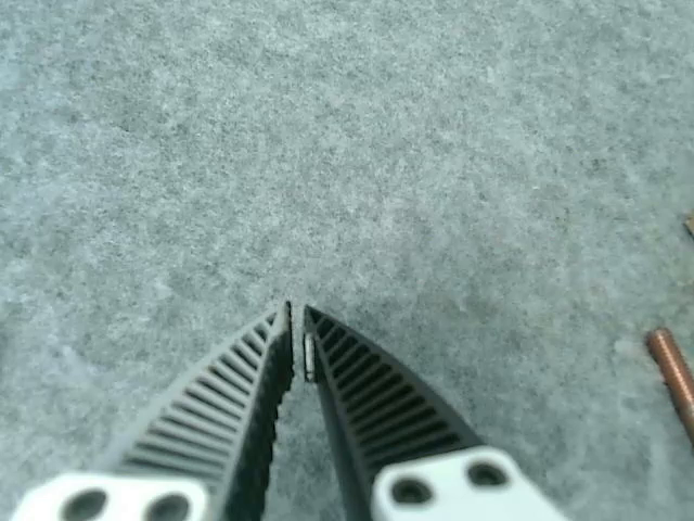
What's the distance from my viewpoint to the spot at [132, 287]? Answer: Estimated at 5.7 inches.
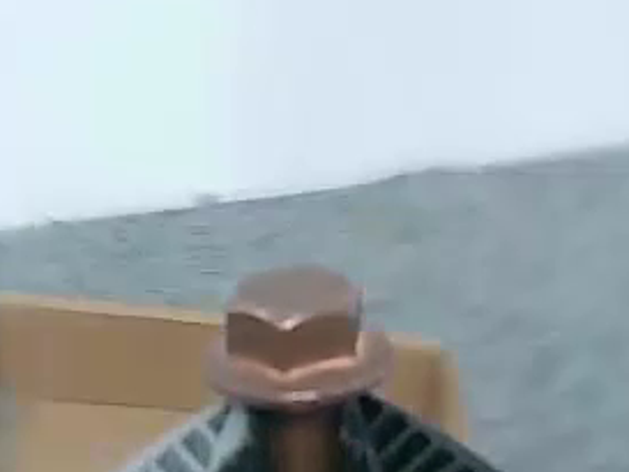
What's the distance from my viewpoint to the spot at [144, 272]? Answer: Estimated at 17.1 inches.
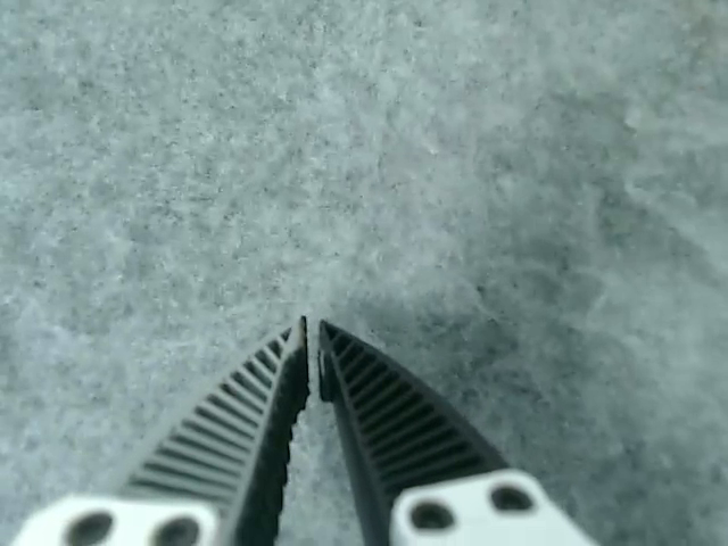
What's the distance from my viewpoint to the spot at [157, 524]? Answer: Estimated at 2.6 inches.
